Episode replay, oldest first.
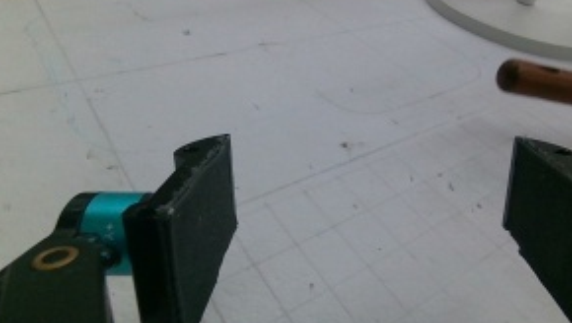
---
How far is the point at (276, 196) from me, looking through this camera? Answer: Estimated at 0.201 metres.
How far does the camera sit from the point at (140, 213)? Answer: It's about 0.073 metres away.
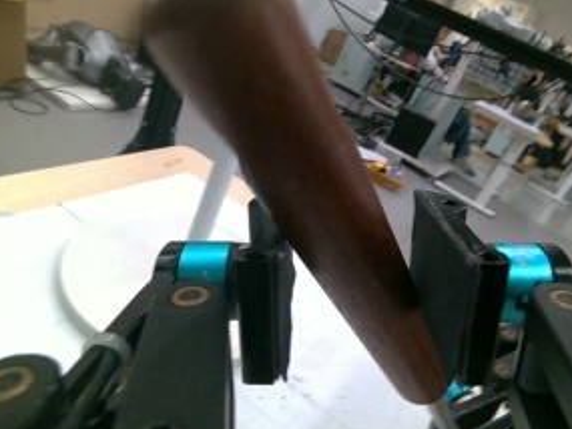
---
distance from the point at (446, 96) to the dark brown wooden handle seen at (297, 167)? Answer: Roughly 3.796 metres.
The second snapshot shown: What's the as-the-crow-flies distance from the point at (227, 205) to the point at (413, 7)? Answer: 0.712 metres or so.
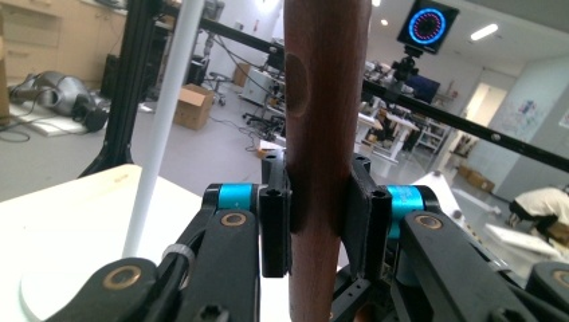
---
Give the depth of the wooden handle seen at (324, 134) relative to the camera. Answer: About 0.081 metres.
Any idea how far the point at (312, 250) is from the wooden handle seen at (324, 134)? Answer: ~0.039 metres
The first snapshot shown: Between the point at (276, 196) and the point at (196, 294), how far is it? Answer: ~0.120 metres
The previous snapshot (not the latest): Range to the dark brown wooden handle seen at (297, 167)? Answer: The depth is 0.074 metres.
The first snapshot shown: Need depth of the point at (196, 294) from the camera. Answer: Its depth is about 0.082 metres.
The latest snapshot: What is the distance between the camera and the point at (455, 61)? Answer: Close to 4.938 metres.
